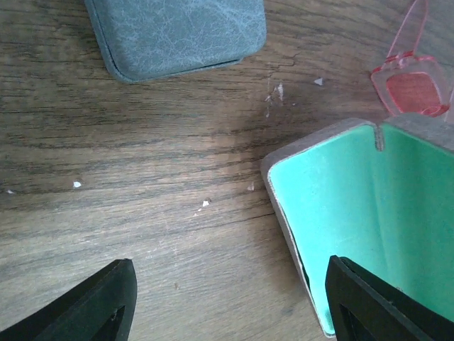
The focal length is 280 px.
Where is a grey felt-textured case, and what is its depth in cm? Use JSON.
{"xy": [150, 39], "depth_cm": 9.8}
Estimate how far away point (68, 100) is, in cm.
11.7
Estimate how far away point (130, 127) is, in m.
0.13
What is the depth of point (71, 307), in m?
0.06
